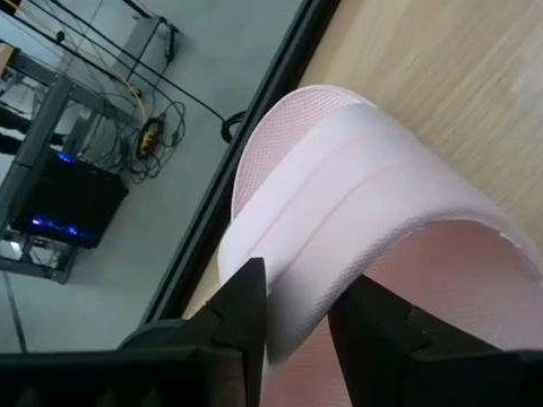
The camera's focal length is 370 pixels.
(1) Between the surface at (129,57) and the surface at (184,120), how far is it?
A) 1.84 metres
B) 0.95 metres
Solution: B
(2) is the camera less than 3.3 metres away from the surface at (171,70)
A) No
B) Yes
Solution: B
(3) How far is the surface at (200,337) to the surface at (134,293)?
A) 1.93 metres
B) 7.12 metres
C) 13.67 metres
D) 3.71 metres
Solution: A
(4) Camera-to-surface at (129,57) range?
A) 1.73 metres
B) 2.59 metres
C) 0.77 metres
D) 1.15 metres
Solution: B
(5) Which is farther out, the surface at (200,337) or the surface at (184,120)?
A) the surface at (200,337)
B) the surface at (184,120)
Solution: B
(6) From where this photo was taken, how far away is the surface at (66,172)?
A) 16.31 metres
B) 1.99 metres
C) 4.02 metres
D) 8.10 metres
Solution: B
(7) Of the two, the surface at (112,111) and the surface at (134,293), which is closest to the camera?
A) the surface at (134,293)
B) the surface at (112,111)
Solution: A
